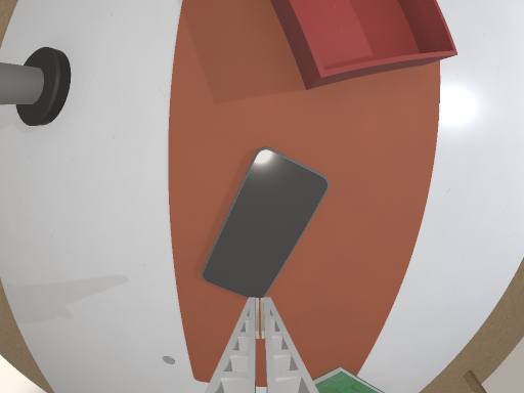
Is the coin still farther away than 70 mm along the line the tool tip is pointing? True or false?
true
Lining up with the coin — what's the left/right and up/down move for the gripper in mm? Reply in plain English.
For a straight-on approach to the coin, shift the end effector 132 mm left and 205 mm down.
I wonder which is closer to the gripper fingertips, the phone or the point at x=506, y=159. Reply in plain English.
Comparing the phone with the point at x=506, y=159, the fingertips are nearer to the phone.
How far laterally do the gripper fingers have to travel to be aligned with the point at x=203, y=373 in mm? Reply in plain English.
The side-to-side move that centers the gripper on the point at x=203, y=373 is 85 mm left.
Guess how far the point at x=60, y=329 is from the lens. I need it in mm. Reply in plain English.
The camera sees the point at x=60, y=329 at a depth of 274 mm.
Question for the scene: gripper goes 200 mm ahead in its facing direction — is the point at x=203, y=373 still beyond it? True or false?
false
